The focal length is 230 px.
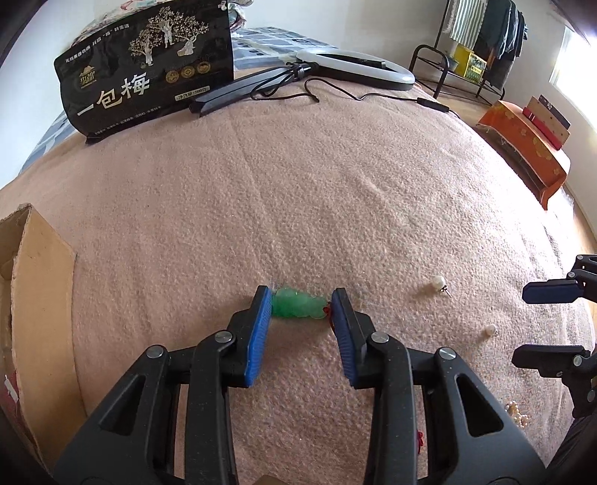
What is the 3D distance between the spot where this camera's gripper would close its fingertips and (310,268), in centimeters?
1.7

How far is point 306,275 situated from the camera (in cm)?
13.1

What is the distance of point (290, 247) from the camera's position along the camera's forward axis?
5.53 inches

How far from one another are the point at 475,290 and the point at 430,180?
0.111 m

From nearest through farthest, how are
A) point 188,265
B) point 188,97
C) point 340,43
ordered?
1. point 188,265
2. point 188,97
3. point 340,43

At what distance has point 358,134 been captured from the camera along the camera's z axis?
0.220 meters

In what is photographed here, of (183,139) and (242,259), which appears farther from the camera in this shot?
(183,139)

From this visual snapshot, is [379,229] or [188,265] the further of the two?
[379,229]

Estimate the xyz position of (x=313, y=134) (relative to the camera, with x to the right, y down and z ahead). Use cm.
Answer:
(1.4, -9.9, 21.1)

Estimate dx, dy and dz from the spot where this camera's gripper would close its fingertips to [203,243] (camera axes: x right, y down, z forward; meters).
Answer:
(-0.060, -0.029, 0.006)

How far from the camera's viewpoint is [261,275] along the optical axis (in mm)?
129

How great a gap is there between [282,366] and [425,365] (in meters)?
0.069

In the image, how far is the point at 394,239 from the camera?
0.492ft

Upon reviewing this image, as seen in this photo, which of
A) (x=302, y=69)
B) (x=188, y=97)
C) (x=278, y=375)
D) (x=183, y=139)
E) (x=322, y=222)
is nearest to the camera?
(x=278, y=375)

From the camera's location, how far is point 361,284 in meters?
0.130

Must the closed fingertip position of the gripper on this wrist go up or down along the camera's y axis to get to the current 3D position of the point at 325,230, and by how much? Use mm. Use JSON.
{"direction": "up", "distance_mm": 38}

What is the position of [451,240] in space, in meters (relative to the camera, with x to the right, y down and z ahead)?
(0.121, 0.004, 0.154)

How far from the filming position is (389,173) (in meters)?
0.188

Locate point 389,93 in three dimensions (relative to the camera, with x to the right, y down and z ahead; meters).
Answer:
(0.152, -0.238, 0.313)

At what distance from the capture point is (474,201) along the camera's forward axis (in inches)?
7.18

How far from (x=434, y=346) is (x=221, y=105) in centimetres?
30.5

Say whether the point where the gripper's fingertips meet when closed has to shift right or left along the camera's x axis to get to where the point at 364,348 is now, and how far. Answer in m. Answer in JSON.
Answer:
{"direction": "right", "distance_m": 0.024}

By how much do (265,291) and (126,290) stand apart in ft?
0.308

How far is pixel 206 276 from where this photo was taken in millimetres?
125

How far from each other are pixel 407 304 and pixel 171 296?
14.0cm

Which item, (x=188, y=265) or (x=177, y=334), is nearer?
(x=177, y=334)

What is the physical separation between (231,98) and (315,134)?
118 mm
